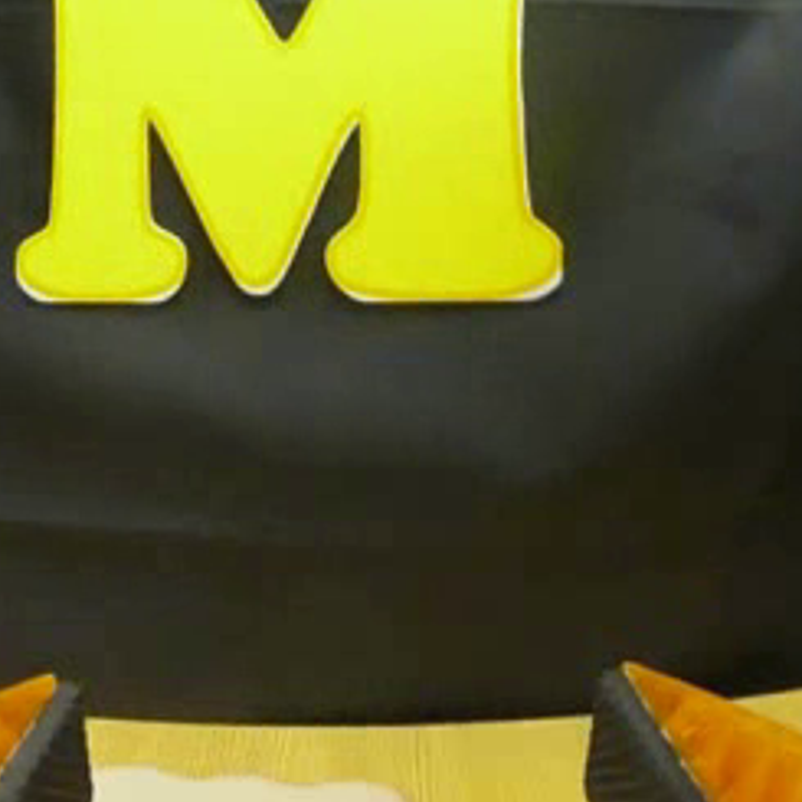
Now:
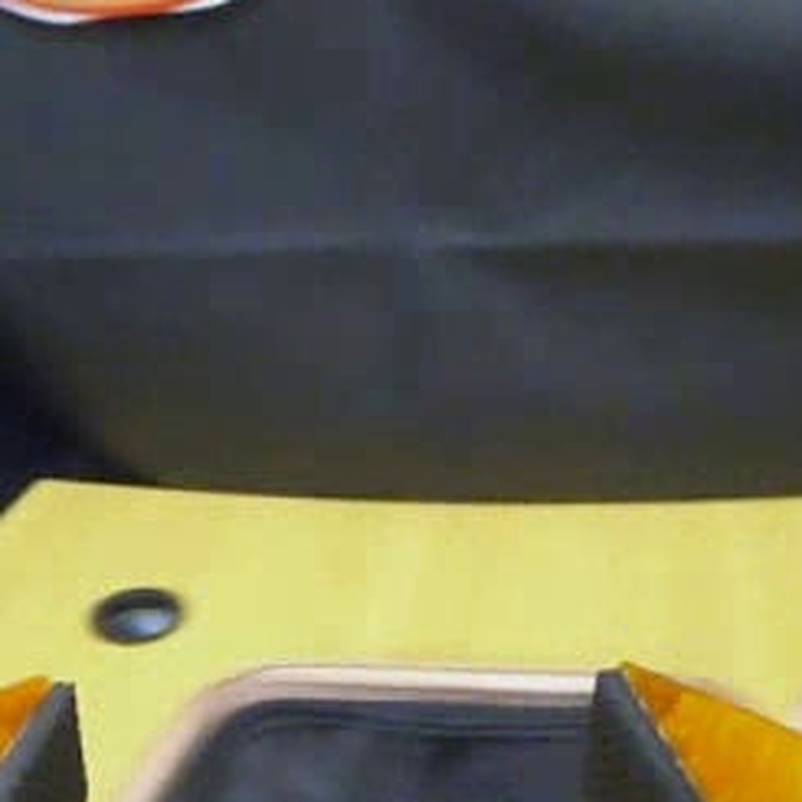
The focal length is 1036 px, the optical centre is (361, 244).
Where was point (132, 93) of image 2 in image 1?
out of view
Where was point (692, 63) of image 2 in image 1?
[26, 386]
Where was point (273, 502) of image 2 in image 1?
out of view
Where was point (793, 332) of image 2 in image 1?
[109, 599]
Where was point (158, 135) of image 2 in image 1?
out of view
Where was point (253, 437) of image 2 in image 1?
out of view
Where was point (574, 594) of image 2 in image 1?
out of view
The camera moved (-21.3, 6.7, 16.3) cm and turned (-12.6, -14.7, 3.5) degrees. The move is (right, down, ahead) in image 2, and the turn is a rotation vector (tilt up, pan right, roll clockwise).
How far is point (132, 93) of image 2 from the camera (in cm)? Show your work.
Same point in image 1: out of view, so can't triangulate
Estimated depth: about 56.8 cm
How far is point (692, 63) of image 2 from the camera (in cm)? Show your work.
Same point in image 1: (26, 386)
Lens distortion: too large to triangulate
Estimated depth: about 48.9 cm
